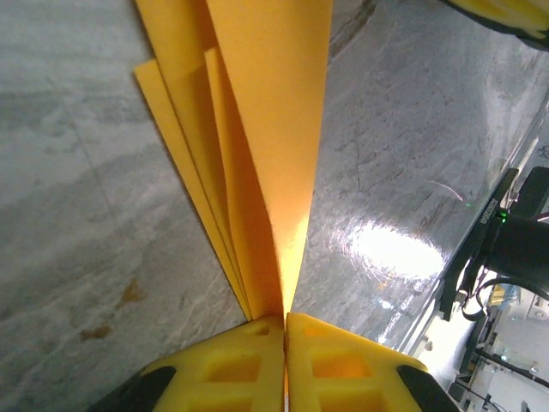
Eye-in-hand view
Q1. Using depth, how far is the surface at column 480, row 176 from the surface at column 150, row 332?
Options: 280 mm | 191 mm
A1. 280 mm

Q2. Using depth, how far is the surface at column 281, row 70 from the surface at column 423, row 39?
Options: 75 mm | 205 mm | 45 mm | 124 mm
A2. 75 mm

Q3. Using depth, how far is the surface at column 323, row 28 from the surface at column 231, row 89?
Options: 28 mm | 44 mm
A3. 28 mm

Q4. Distance of the surface at column 231, row 89 from the lens?
Options: 154 mm | 57 mm | 252 mm | 94 mm
A4. 57 mm

Q5. In terms of distance from the camera, does the surface at column 423, row 39 exceed the surface at column 480, row 176?
Options: Yes | No
A5. No

Q6. So how far away from us is the surface at column 323, row 28 in this picture?
Options: 70 mm | 37 mm
A6. 70 mm

Q7. What is the depth value of the surface at column 150, row 332?
Options: 98 mm | 62 mm | 40 mm | 154 mm
A7. 62 mm

Q8. Please report the distance between the lens and the surface at column 281, row 70.
Options: 22 mm | 65 mm | 38 mm
A8. 65 mm

